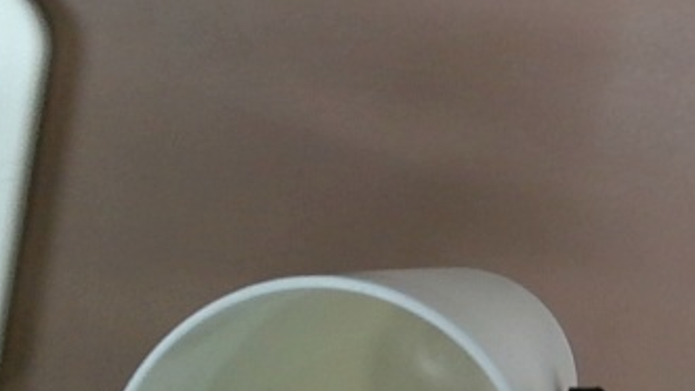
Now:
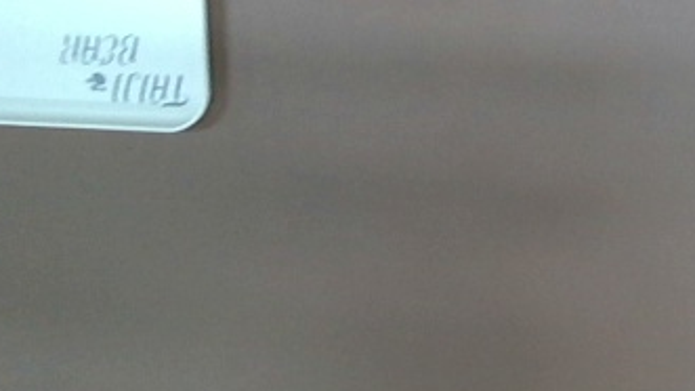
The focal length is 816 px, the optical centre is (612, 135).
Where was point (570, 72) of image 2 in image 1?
out of view
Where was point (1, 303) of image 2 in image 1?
out of view
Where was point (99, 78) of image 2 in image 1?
out of view
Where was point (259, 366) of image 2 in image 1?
out of view
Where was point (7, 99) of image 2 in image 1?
out of view
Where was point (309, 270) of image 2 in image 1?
out of view
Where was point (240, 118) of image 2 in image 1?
out of view
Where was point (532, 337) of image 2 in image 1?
out of view
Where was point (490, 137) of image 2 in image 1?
out of view
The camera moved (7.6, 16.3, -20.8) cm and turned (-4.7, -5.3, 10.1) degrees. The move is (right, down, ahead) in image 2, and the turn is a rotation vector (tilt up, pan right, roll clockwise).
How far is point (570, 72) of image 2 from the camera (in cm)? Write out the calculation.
In image 1: out of view, so can't triangulate
Depth by eye ≈ 59.6 cm
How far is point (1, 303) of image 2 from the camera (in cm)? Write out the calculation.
In image 1: out of view, so can't triangulate
Depth by eye ≈ 67.1 cm
